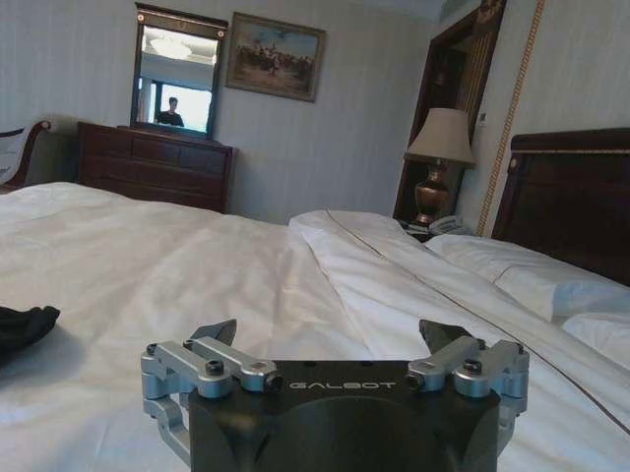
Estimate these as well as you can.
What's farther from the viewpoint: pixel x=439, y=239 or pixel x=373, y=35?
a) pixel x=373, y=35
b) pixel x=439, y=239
a
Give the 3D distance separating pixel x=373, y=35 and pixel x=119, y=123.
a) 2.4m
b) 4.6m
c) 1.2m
a
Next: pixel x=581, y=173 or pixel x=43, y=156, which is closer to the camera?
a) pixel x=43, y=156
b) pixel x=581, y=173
b
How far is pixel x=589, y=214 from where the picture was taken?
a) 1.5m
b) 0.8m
a
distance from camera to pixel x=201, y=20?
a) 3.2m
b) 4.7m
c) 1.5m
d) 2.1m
a
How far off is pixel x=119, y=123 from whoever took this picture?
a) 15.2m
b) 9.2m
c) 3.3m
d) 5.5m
c
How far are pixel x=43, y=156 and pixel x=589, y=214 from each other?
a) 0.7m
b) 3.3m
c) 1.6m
b
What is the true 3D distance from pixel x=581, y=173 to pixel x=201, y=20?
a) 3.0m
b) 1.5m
a
